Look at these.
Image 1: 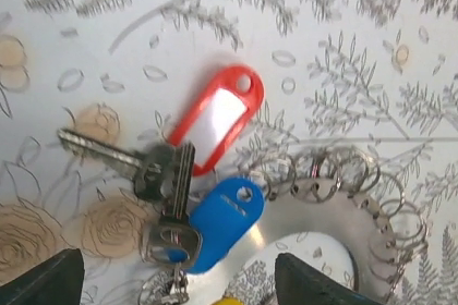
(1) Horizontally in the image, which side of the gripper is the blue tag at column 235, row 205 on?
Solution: Right.
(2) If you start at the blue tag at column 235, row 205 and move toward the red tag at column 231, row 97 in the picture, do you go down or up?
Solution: Up.
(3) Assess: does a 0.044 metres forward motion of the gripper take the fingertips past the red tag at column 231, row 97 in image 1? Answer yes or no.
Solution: No.
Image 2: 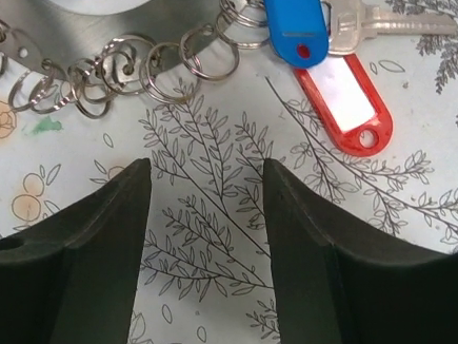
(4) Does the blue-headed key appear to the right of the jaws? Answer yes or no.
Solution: Yes.
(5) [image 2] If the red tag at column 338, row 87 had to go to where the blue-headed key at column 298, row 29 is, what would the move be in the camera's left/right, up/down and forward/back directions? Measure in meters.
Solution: 0.017 metres left, 0.019 metres up, 0.010 metres back.
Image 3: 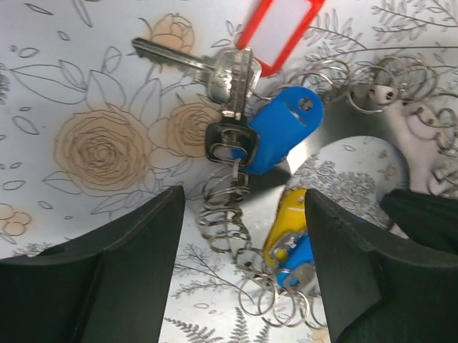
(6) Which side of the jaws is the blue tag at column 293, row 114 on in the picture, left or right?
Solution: Right.
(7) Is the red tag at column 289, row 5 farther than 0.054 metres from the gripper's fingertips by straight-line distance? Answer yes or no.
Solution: Yes.
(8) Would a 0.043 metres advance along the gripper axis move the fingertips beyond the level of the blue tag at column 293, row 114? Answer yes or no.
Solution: Yes.
